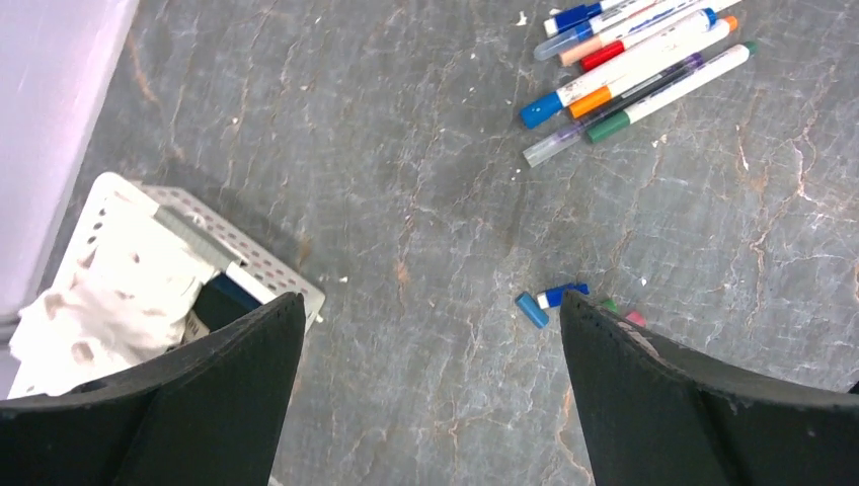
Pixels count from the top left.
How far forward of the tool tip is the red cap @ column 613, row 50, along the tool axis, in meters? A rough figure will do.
0.23 m

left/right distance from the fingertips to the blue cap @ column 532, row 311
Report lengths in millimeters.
right: 82 mm

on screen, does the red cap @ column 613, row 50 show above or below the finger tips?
above

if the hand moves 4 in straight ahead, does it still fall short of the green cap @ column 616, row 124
yes

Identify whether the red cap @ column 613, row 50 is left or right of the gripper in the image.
right

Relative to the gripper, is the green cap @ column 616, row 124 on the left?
no

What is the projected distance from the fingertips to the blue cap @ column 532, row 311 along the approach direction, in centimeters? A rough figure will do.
11 cm

